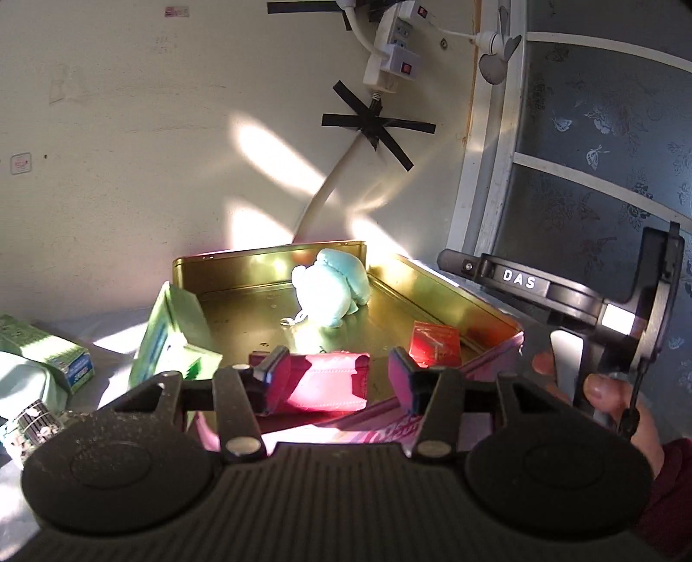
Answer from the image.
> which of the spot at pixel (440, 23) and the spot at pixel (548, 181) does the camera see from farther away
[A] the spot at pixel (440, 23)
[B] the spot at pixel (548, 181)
[B] the spot at pixel (548, 181)
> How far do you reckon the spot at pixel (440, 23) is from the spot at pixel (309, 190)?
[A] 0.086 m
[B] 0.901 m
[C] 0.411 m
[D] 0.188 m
[C] 0.411 m
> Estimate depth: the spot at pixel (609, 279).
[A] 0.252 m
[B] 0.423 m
[B] 0.423 m
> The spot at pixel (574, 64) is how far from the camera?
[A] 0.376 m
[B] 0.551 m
[A] 0.376 m
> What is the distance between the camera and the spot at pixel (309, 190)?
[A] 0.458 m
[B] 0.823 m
[A] 0.458 m
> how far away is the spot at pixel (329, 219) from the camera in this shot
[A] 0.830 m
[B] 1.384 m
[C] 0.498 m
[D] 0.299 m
[C] 0.498 m
